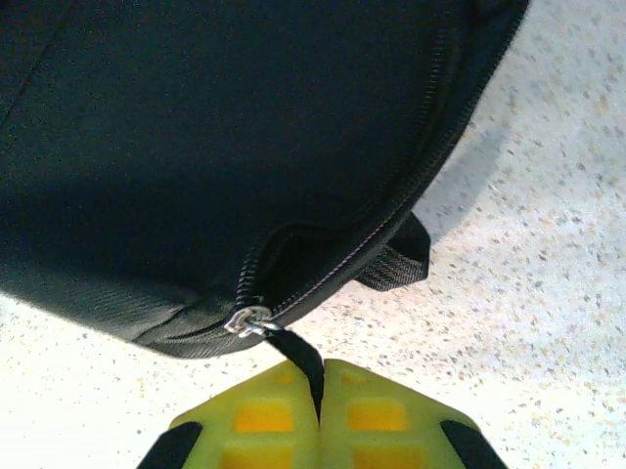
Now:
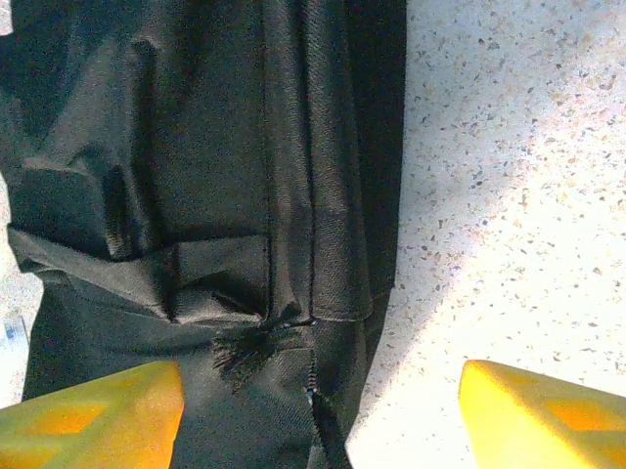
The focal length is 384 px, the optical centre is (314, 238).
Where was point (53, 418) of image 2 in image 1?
on the gripper
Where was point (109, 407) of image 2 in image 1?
on the gripper
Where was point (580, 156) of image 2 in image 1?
[566, 54]
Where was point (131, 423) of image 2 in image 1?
on the gripper
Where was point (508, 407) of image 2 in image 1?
on the gripper
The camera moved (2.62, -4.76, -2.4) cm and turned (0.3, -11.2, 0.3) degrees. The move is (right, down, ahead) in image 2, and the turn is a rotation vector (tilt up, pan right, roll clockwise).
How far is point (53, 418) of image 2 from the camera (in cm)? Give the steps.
Match in image 1: it moves with the camera, so can't triangulate
Depth by eye: about 7.0 cm
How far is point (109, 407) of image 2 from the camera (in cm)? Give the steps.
Match in image 1: it moves with the camera, so can't triangulate
Depth by eye: about 6.8 cm
